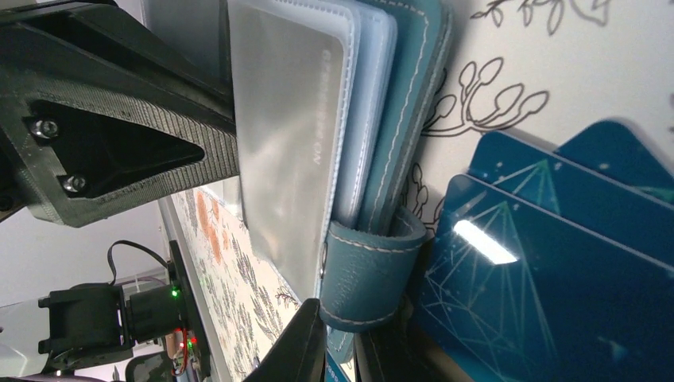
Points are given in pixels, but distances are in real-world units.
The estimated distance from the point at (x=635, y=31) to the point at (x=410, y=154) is 0.04m.
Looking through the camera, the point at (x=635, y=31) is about 0.04m away.
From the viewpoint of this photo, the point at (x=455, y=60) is 0.06m away.
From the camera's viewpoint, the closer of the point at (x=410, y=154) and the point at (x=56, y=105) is the point at (x=410, y=154).
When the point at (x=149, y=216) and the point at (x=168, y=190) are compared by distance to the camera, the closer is the point at (x=168, y=190).
